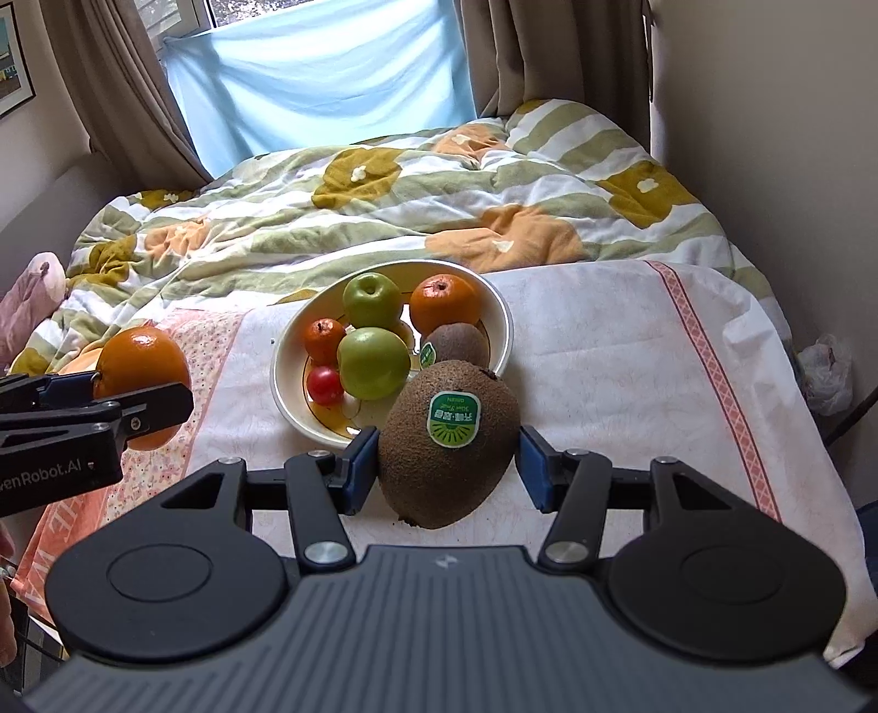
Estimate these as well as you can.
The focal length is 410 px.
<question>If I push the bowl @ (283, 378) from its right side, will it move away from the centre or toward the centre of the photo? Return JSON.</question>
<answer>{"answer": "away from the centre"}</answer>
<question>If I add a logo on one half, which half makes it overlap the part of the bowl @ (283, 378), right or left? Return JSON.</question>
<answer>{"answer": "left"}</answer>
<question>If a hand at the photo's centre retreats from the white cloth @ (631, 373), does it go right or left? Return JSON.</question>
<answer>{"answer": "left"}</answer>
<question>If the white cloth @ (631, 373) were shoved to the right across the picture, would it head toward the edge or the middle? Return JSON.</question>
<answer>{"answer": "the edge"}</answer>
